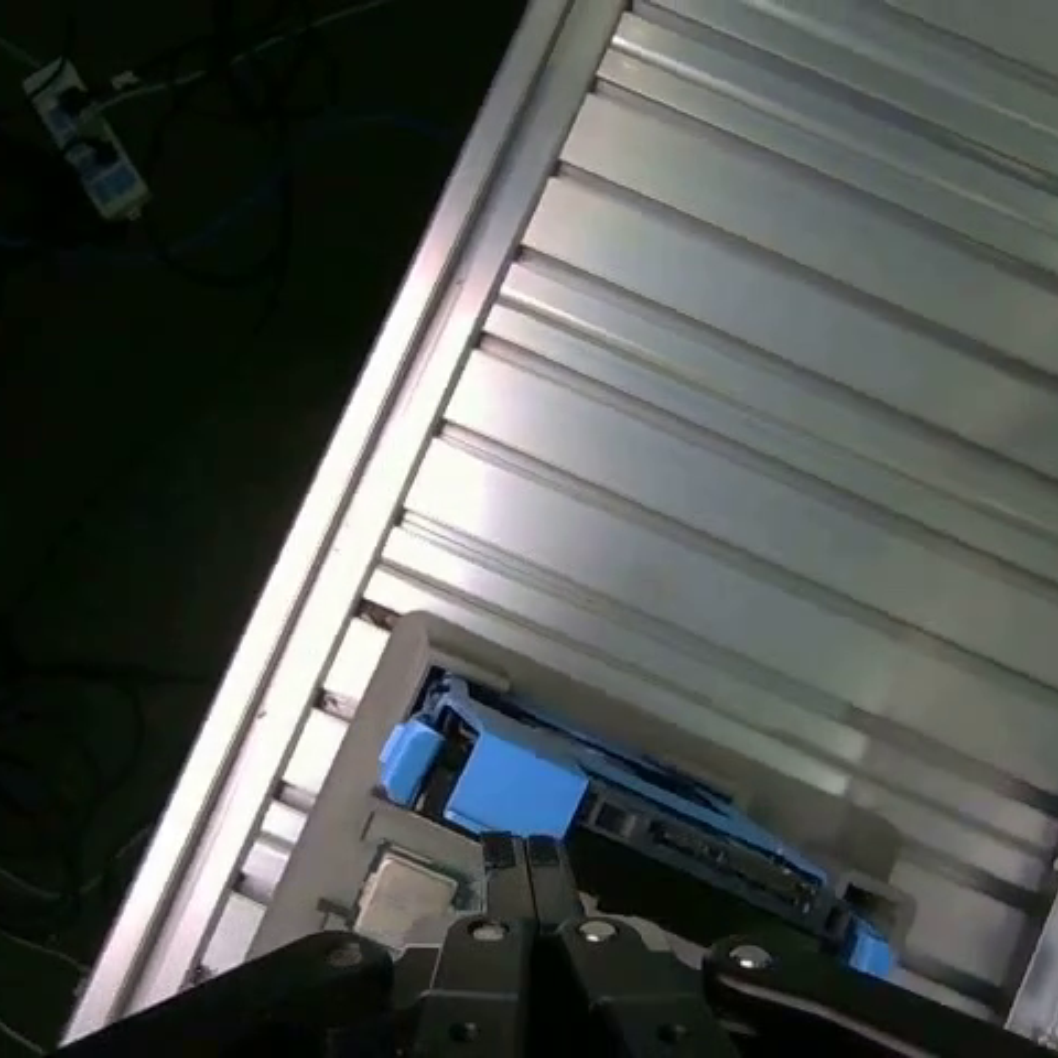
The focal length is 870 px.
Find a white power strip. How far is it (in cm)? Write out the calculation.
Position in the image: (115, 186)
Edges: (41, 68), (133, 216)
Span in the image = √((133 − 41)² + (216 − 68)²) = 174 px
Real span ≈ 23.5 cm
Distance = focal length × real span ÷ span in the image = 870 × 23.5 ÷ 174 = 117.5 cm
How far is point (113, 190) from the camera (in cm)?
119.0
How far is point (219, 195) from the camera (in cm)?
121.1
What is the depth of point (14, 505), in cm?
118.3
